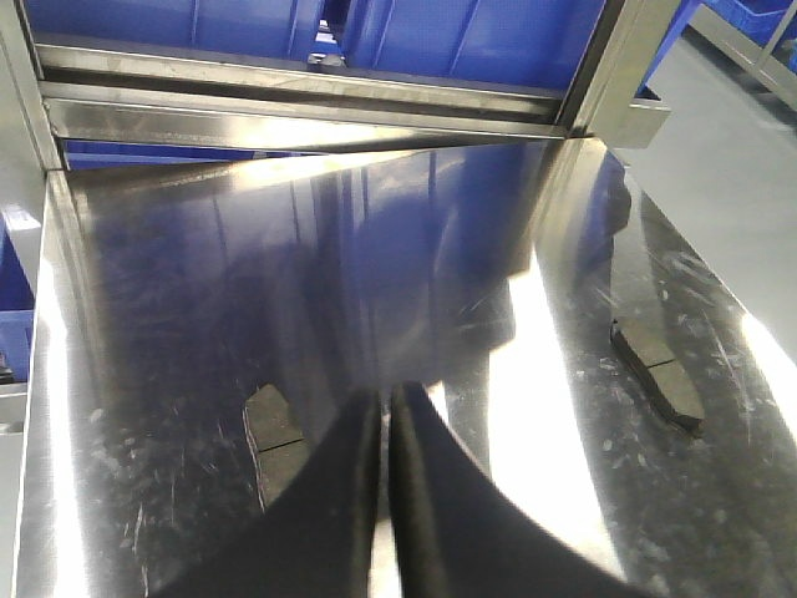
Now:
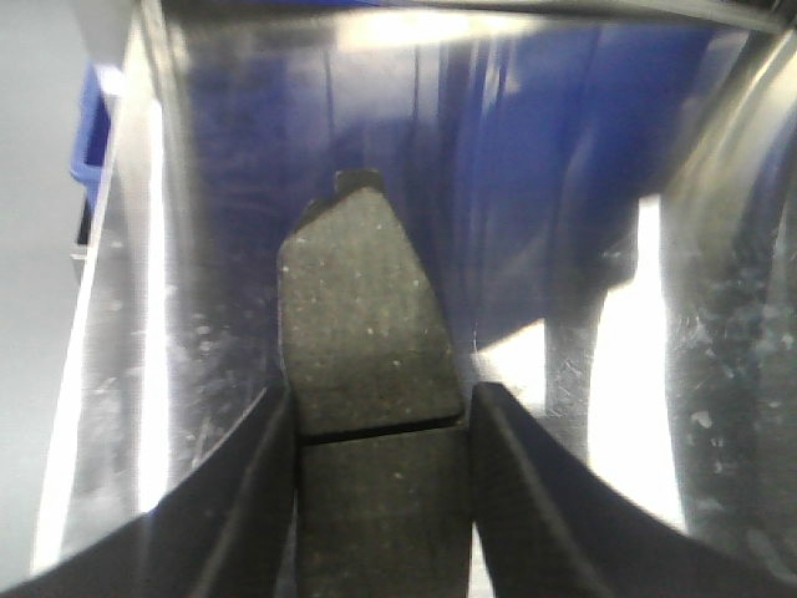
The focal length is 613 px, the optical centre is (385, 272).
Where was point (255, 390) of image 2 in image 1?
[178, 482]
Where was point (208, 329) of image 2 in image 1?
[134, 439]
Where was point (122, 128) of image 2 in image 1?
[42, 288]
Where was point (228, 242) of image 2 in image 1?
[144, 366]
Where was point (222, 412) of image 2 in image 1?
[152, 505]
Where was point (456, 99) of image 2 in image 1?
[326, 222]
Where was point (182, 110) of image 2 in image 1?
[93, 263]
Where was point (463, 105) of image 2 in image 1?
[332, 226]
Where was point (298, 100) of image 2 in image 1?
[193, 241]
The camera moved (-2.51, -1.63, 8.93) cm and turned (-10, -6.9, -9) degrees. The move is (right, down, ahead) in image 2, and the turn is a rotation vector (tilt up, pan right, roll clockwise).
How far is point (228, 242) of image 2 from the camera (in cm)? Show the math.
In image 1: (144, 366)
Lens distortion: small
Without the rotation = (144, 366) rotated by (10, 6.9, 9) degrees = (224, 226)
Parallax in y = 226 - 242 = -16 px
Pixels from centre = 226 - 272 = -46 px
Depth = (focal length * move down - pixels from centre * move ahead) / parallax = (613 * (-1.63) - (-46) * 8.93) / (-16) = (-999.19 - (-410.78)) / (-16) = -588.41 / (-16) = 36.8 cm
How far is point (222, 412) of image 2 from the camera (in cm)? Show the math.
In image 1: (152, 505)
Lens distortion: small
Without the rotation = (152, 505) rotated by (10, 6.9, 9) degrees = (219, 353)
Parallax in y = 353 - 412 = -59 px
Pixels from centre = 353 - 272 = 81 px
Depth = (focal length * move down - pixels from centre * move ahead) / parallax = (613 * (-1.63) - 81 * 8.93) / (-59) = (-999.19 - 723.33) / (-59) = -1722.52 / (-59) = 29.2 cm
